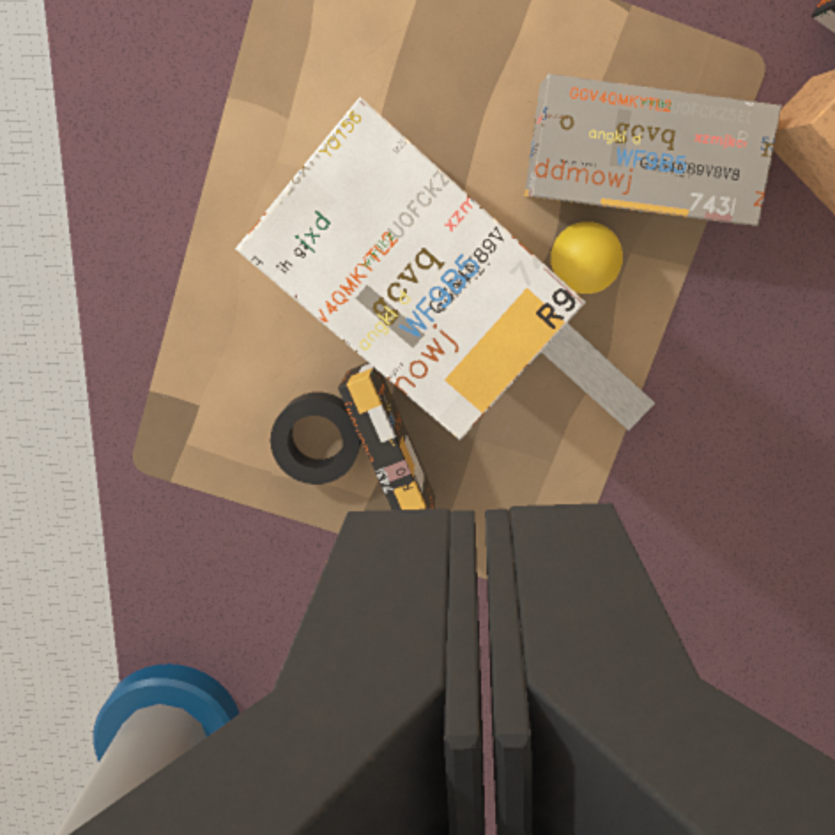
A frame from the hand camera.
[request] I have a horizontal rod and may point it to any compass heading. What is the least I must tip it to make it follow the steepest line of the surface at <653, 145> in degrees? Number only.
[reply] 0
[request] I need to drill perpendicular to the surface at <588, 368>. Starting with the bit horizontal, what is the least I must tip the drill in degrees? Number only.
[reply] 90
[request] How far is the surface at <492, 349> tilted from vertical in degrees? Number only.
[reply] 90
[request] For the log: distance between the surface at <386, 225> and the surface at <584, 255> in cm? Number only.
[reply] 18.4
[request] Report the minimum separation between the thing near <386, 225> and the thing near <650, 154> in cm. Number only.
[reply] 2.3
